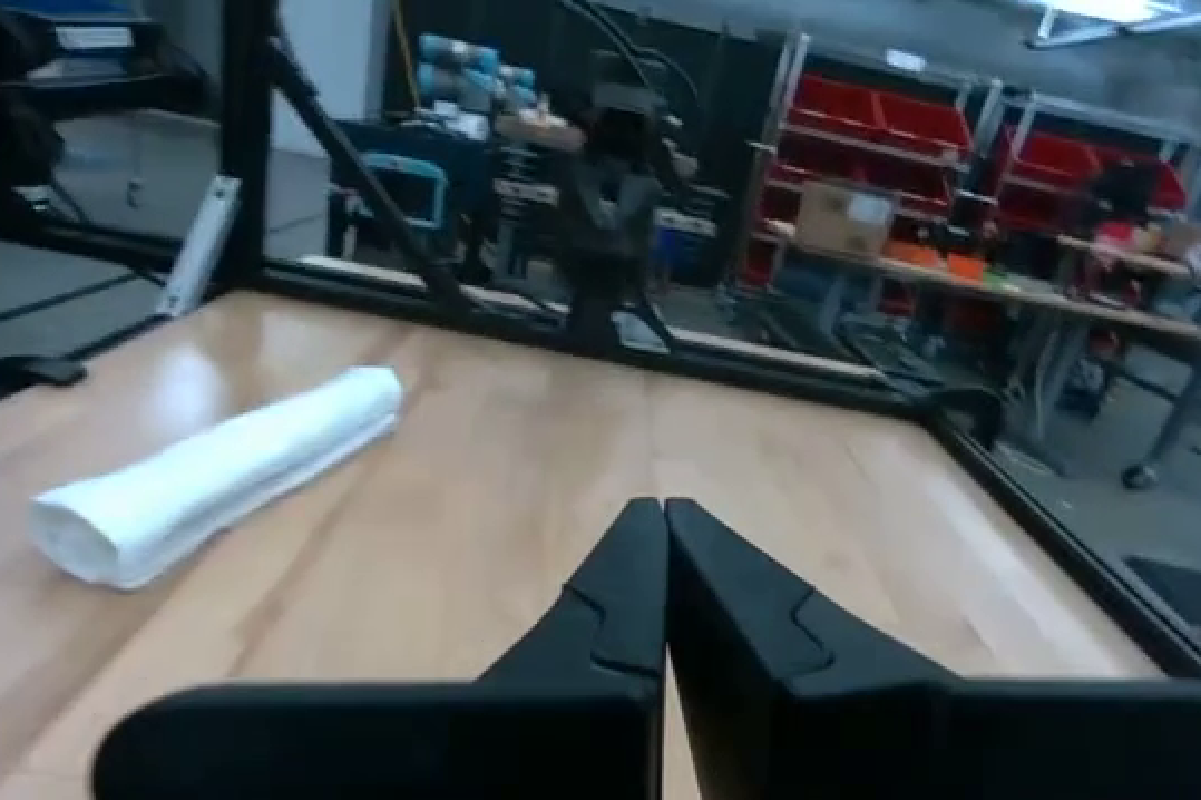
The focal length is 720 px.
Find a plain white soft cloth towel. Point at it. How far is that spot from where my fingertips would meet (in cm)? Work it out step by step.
Where the fingertips would meet: pixel (666, 527), depth ≈ 10.9 cm
Plain white soft cloth towel: pixel (128, 522), depth ≈ 31.2 cm
Forward = object depth - fingertip depth = 31.2 - 10.9 = 20.3 cm
Right of the fingertips ≈ -21.5 cm
Down from the fingertips ≈ 3.3 cm
Straight-line distance = sqrt(forward^2 + right^2 + down^2) = sqrt(20.3^2 + (-21.5)^2 + 3.3^2) = 29.8 cm
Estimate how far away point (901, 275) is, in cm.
263.9
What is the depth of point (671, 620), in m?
0.088
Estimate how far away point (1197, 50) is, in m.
3.397
